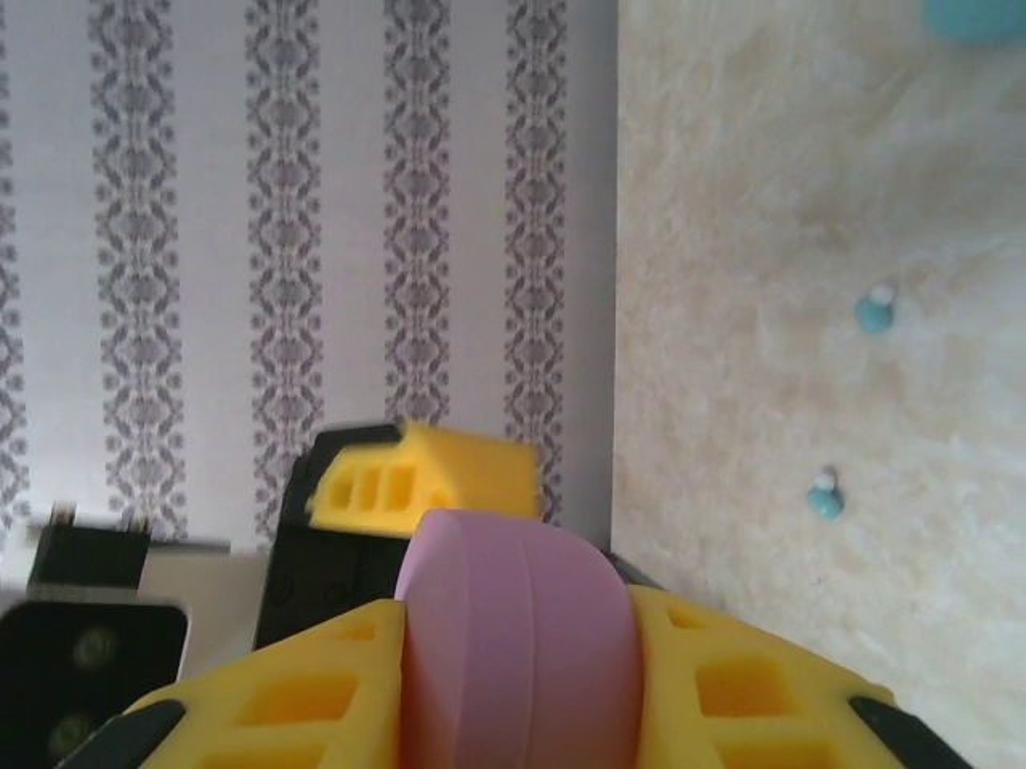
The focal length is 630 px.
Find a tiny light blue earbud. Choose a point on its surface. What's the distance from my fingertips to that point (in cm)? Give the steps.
Where the fingertips would meet: pixel (517, 629), depth ≈ 9.3 cm
Tiny light blue earbud: pixel (874, 311), depth ≈ 33.6 cm
Forward = object depth - fingertip depth = 33.6 - 9.3 = 24.3 cm
Right of the fingertips ≈ 19.3 cm
Down from the fingertips ≈ -7.8 cm
Distance = √(forward² + right² + down²) = √(24.3² + 19.3² + (-7.8)²) = 32.0 cm
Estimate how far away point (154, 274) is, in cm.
61.2
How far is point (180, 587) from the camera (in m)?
0.17
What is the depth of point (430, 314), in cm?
69.2
